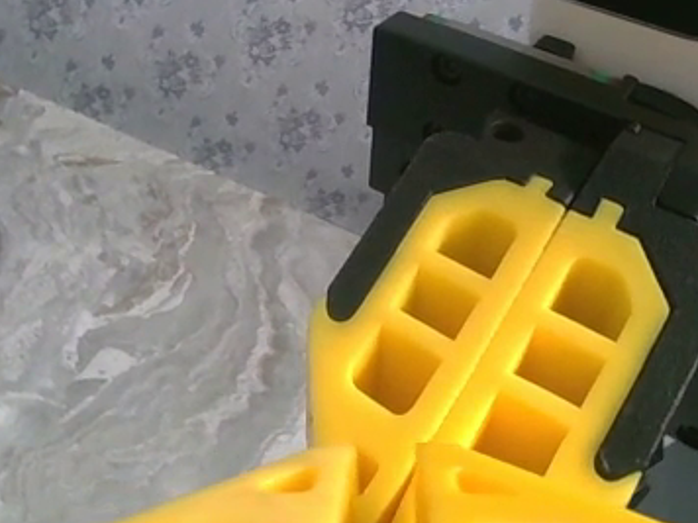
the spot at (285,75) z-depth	24.6 inches
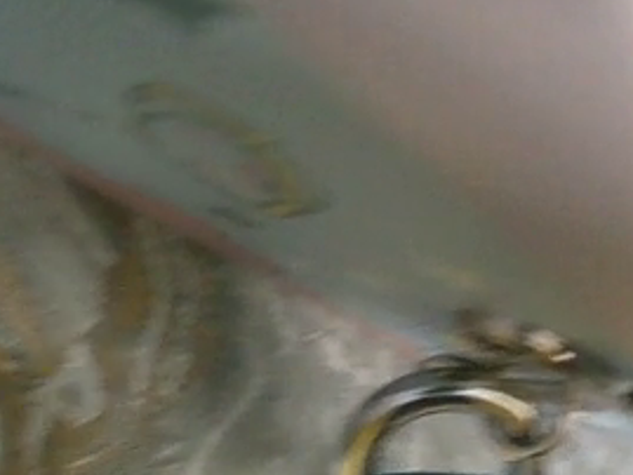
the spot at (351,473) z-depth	3.7 inches
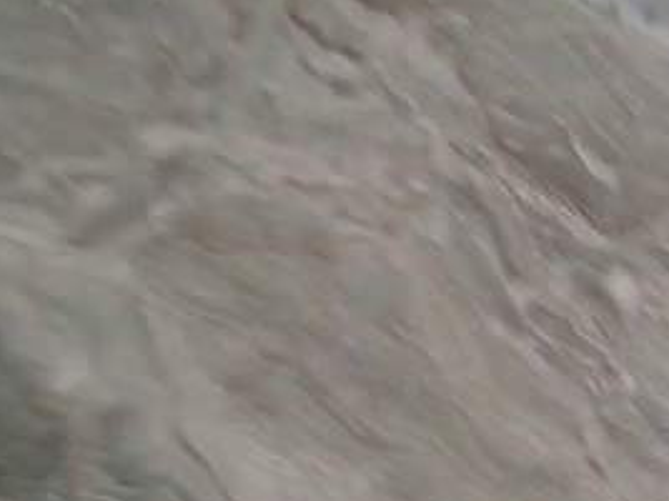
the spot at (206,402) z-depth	13.1 inches
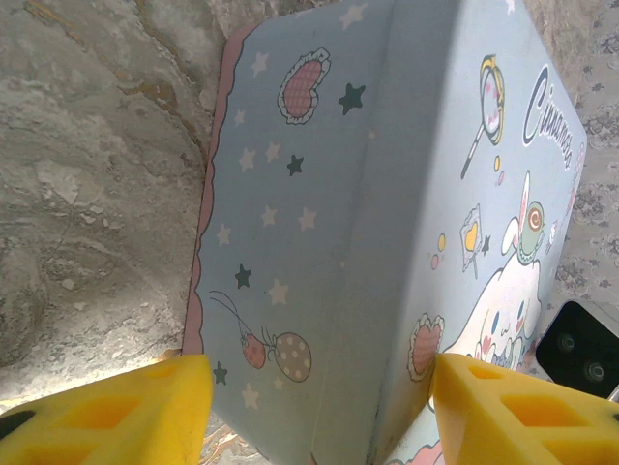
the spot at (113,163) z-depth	3.8 inches
